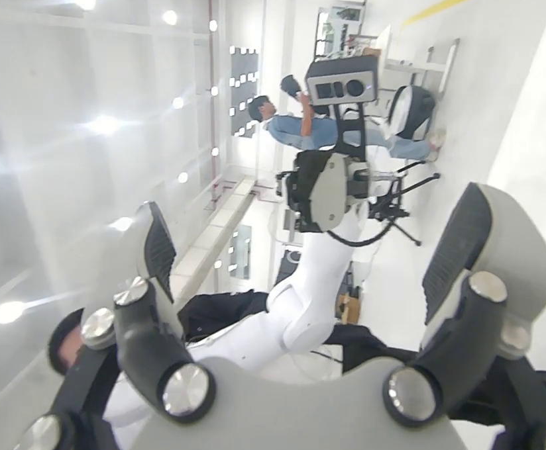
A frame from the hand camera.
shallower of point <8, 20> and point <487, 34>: Point <487, 34>.
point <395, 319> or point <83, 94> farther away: Point <83, 94>.
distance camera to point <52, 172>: 3.9 m.
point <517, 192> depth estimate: 0.4 m.
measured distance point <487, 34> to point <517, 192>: 2.1 m.
